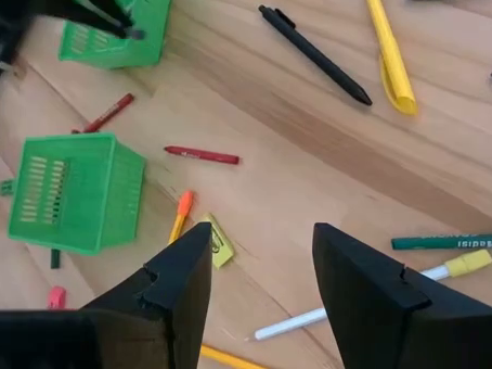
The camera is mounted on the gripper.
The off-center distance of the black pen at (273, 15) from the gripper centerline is 26 millimetres right.
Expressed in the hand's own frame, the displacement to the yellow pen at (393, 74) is 107 millimetres right, 36 millimetres up and 170 millimetres forward.
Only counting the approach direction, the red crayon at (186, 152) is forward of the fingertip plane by 236 millimetres.
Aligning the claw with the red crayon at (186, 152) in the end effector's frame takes 56 millimetres left and 44 millimetres down.
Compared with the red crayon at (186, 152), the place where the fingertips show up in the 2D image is lower.
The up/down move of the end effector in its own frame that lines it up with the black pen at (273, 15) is 80 millimetres up.
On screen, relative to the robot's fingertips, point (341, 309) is lower.
